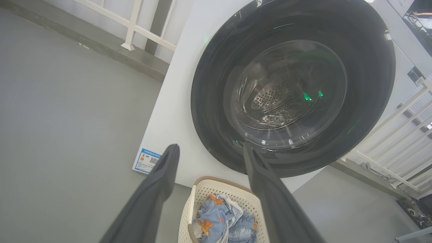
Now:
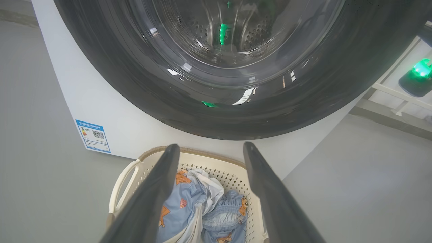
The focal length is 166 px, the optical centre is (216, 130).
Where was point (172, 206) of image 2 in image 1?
[214, 221]
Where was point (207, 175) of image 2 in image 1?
[230, 200]
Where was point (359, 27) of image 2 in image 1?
[338, 133]
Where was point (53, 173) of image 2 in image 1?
[106, 188]
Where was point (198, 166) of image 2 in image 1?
[224, 192]
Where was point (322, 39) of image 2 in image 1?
[319, 133]
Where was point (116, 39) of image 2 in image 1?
[215, 113]
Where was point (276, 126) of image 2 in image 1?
[287, 173]
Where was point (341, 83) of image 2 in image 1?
[325, 156]
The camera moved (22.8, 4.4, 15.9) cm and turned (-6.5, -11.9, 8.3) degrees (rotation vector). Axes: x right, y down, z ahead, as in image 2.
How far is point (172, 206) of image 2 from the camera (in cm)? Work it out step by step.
Same point in image 1: (214, 221)
Lens distortion: small
With the camera's turn undone = (214, 221) rotated by (6.5, 11.9, -8.3) degrees = (260, 197)
Parallax in x = 260 - 172 = 88 px
Pixels from centre = 260 - 216 = 44 px
Depth = (focal length * move right - pixels from centre * move ahead) / parallax = (166 * 22.8 - 44 * 15.9) / 88 = (3784.8 - 699.6) / 88 = 3085.2 / 88 = 35.1 cm
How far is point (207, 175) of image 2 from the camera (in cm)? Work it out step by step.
Same point in image 1: (230, 200)
Lens distortion: small
With the camera's turn undone = (230, 200) rotated by (6.5, 11.9, -8.3) degrees = (273, 176)
Parallax in x = 273 - 207 = 66 px
Pixels from centre = 273 - 216 = 57 px
Depth = (focal length * move right - pixels from centre * move ahead) / parallax = (166 * 22.8 - 57 * 15.9) / 66 = (3784.8 - 906.3) / 66 = 2878.5 / 66 = 43.6 cm
